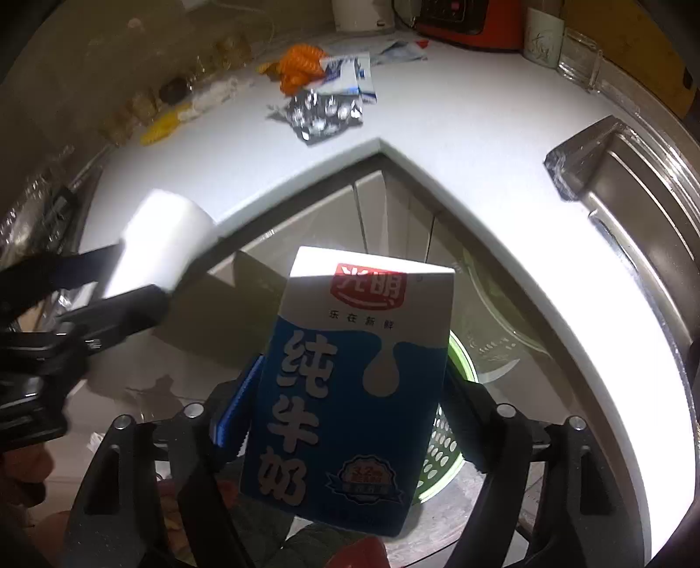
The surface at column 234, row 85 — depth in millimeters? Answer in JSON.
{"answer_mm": 331}
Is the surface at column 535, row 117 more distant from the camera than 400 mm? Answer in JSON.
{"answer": false}
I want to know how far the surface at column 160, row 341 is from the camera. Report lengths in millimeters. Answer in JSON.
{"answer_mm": 257}
